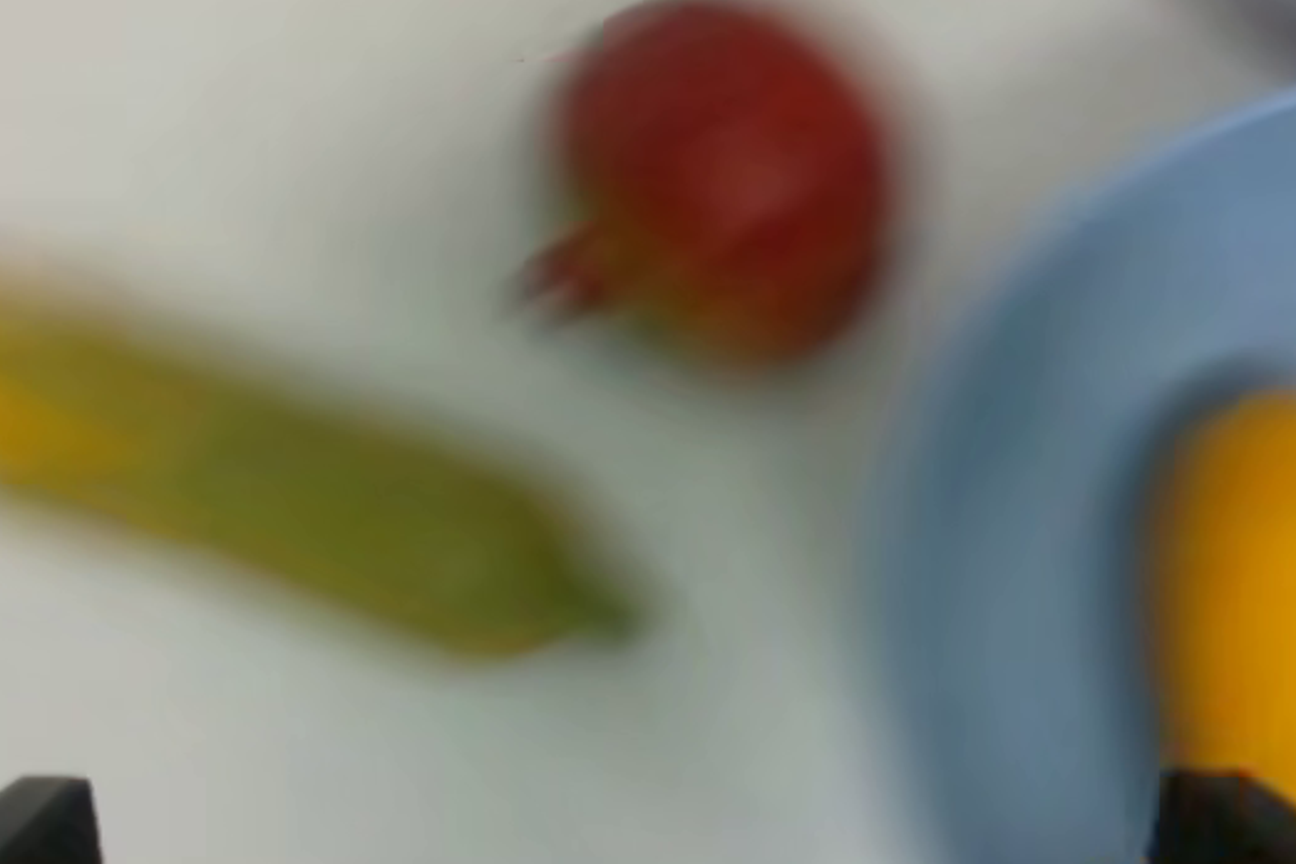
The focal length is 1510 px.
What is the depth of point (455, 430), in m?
0.32
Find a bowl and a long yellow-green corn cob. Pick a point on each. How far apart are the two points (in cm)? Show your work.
Bowl: pixel (1240, 252), depth ≈ 25.9 cm
Long yellow-green corn cob: pixel (88, 413), depth ≈ 29.6 cm
Offset in the image plane ≈ 21.0 cm
Depth offset = 29.6 − 25.9 = 3.7 cm
Straight-line distance = √(offset in the image plane² + depth offset²) = √(21.0² + 3.7²) = 21.3 cm
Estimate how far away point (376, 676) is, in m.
0.30
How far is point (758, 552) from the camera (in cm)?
31.5
